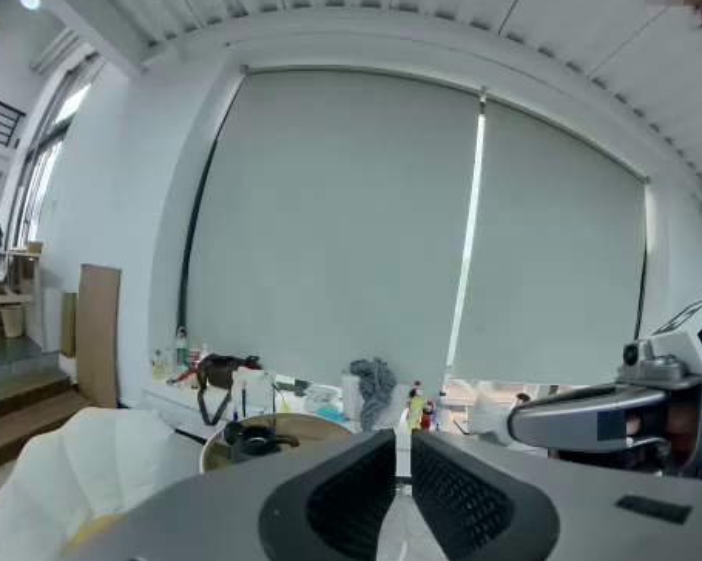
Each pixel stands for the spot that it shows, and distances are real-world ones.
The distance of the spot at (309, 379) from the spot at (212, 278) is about 852mm.
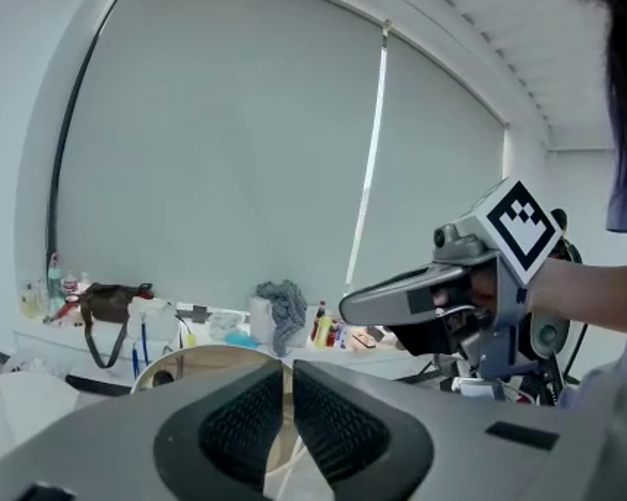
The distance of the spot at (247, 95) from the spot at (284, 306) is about 1082mm.
